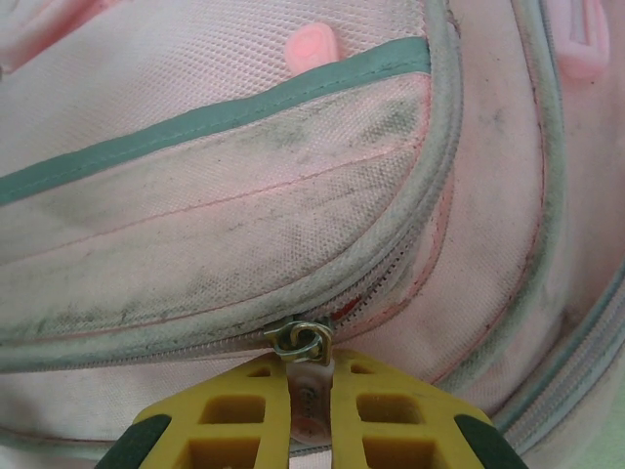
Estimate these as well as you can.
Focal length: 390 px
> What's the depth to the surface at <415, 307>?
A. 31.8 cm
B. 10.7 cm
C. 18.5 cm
B
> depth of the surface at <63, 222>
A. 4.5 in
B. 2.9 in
A
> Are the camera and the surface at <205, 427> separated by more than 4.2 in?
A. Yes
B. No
B
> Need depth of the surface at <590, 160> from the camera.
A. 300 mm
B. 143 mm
B
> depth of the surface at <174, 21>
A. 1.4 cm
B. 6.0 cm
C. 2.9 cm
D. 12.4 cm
D
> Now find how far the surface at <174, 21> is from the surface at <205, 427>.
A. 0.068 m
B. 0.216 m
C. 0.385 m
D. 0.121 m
D
